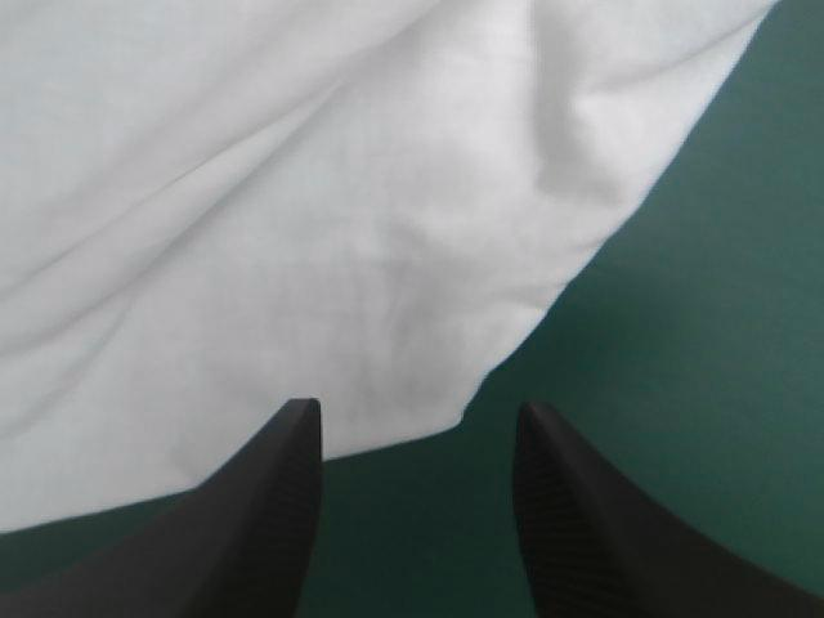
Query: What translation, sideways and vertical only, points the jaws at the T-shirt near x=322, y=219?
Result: 2.4 cm to the left, 3.0 cm up.
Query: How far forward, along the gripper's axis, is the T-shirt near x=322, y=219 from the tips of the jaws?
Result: Around 5.6 cm.
